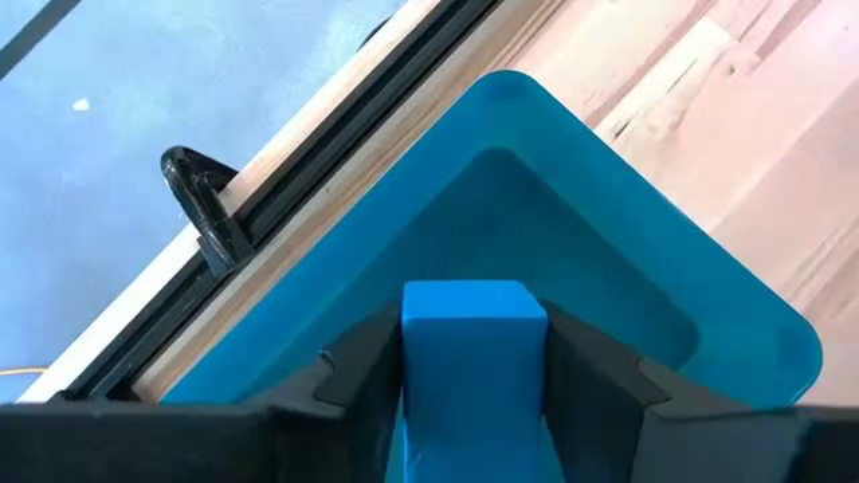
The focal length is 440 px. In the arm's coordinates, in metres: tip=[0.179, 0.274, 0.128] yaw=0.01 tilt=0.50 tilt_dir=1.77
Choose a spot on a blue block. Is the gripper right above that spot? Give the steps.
Blue block: pixel (473, 352)
Where the gripper would land: (472, 321)
Offset right in the image ≈ 0.001 m
Offset up in the image ≈ -0.006 m
Image right, in the arm's axes = (cos(yaw), sin(yaw)) = (cos(0.01), sin(0.01)) = (1.000, 0.010)
Image up, in the arm's axes = (-sin(yaw), cos(yaw)) = (-0.010, 1.000)
Move = offset right × image right + offset up × image up = 0.001 × (1.000, 0.010) + (-0.006) × (-0.010, 1.000) = (0.001, -0.006) m
New position = tip + move = (0.179, 0.274) + (0.001, -0.006) = (0.180, 0.268) m
Distance to move = √(0.001² + (-0.006)²) = 0.006 m
Lined up (within 0.02 m)? 0.006 < 0.02, so yes
